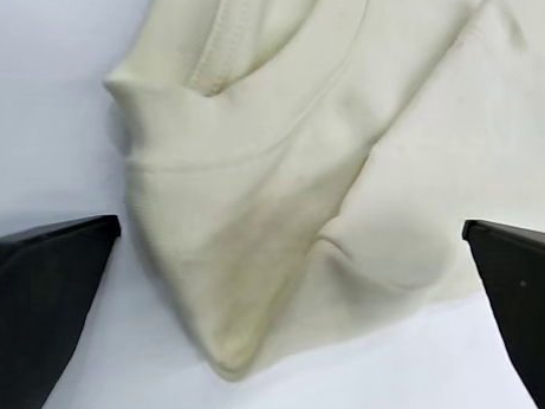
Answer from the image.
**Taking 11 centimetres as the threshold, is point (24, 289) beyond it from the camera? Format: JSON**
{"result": false}

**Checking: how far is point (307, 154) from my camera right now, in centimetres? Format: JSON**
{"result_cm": 10.0}

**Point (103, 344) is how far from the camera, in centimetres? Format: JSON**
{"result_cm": 10.0}

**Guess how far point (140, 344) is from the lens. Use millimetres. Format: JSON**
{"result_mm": 102}

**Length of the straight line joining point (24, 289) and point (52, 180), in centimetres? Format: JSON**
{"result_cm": 4.0}

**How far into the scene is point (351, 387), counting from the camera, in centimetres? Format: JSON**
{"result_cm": 12.1}

